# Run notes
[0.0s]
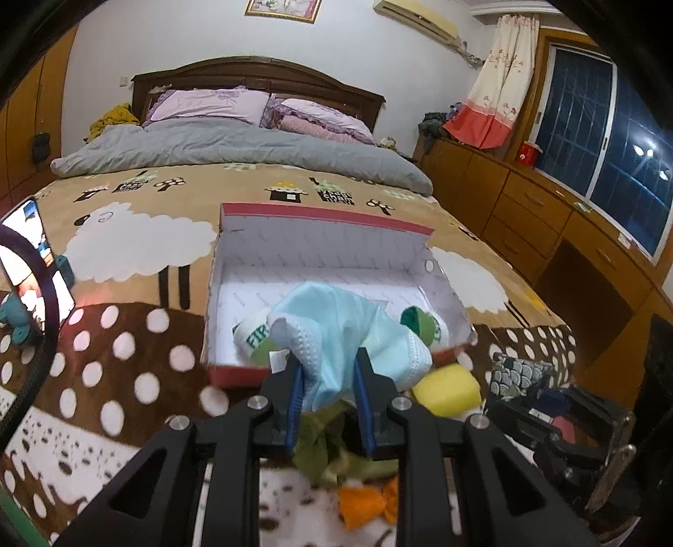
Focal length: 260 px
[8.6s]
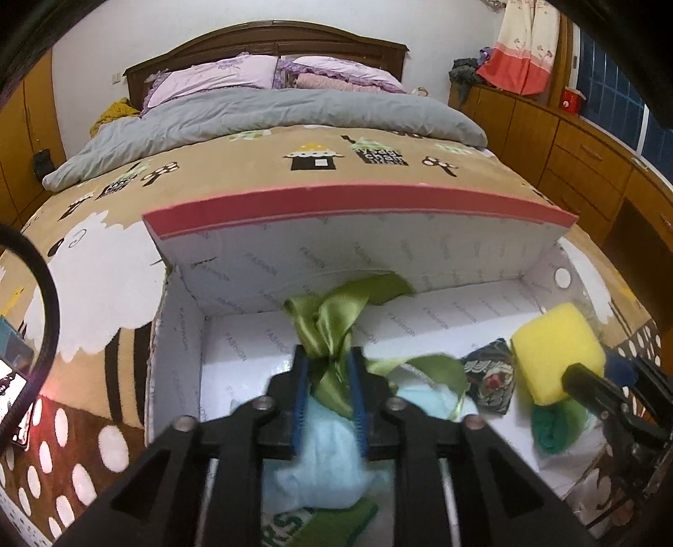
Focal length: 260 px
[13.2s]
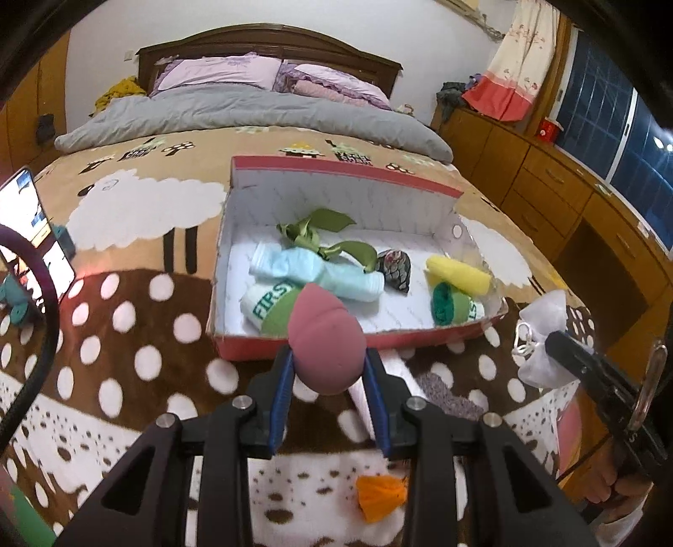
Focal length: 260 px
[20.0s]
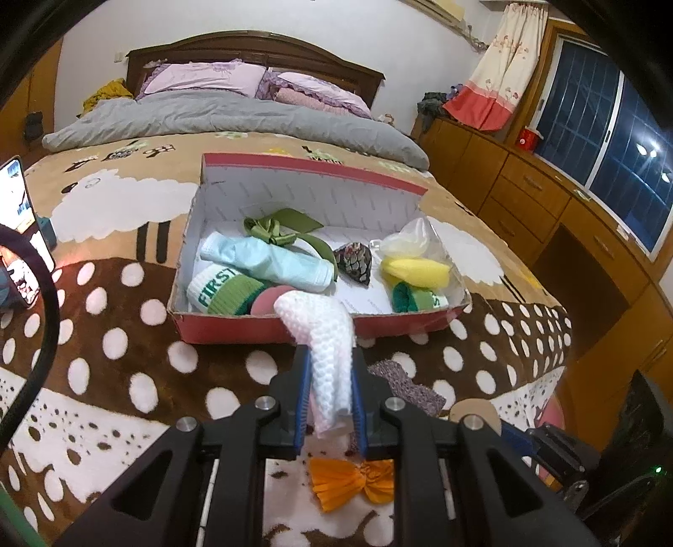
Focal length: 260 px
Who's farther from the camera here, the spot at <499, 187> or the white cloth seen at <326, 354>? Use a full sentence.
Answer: Out of the spot at <499, 187> and the white cloth seen at <326, 354>, the one further from the camera is the spot at <499, 187>.
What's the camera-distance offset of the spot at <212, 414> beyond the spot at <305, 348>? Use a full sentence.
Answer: The depth of the spot at <212, 414> exceeds that of the spot at <305, 348> by 1.6 in.
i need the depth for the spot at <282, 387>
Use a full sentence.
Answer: The distance between the lens and the spot at <282, 387> is 3.5 in.
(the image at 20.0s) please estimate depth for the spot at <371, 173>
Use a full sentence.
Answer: The camera depth at the spot at <371, 173> is 10.8 in.
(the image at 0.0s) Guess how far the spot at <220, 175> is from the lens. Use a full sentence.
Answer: The spot at <220, 175> has a depth from the camera of 26.0 in.
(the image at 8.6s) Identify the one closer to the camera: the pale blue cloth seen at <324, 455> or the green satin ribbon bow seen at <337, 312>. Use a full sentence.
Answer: In the depth comparison of the pale blue cloth seen at <324, 455> and the green satin ribbon bow seen at <337, 312>, the closer one is the pale blue cloth.
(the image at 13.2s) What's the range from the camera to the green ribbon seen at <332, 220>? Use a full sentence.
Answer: The depth of the green ribbon seen at <332, 220> is 11.7 in.
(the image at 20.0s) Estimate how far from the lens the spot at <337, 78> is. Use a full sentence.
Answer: The distance from the camera to the spot at <337, 78> is 61.1 in.
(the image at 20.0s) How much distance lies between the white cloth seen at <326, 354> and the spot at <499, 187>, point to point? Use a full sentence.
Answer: The direct distance between the white cloth seen at <326, 354> and the spot at <499, 187> works out to 66.1 in.
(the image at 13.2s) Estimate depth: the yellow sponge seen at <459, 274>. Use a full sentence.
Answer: The distance from the camera to the yellow sponge seen at <459, 274> is 9.4 in.
